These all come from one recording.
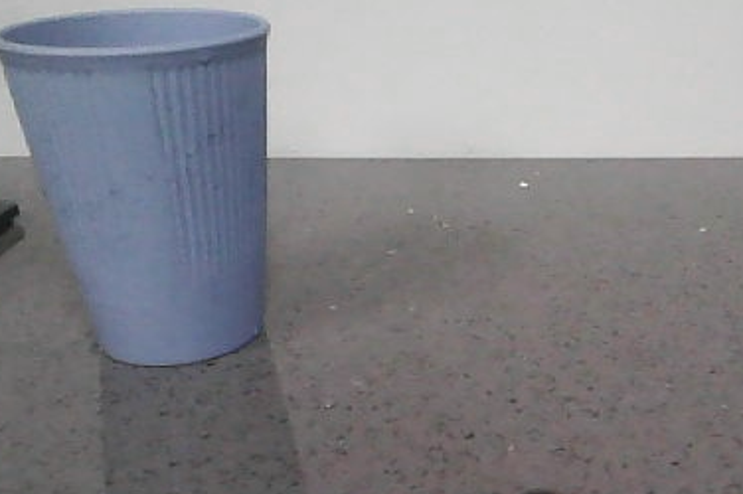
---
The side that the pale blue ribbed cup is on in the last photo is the left.
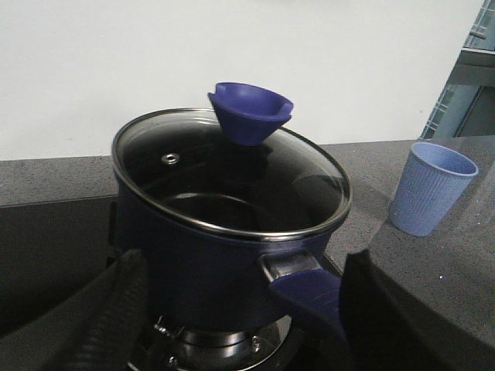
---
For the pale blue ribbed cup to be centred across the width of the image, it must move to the left.
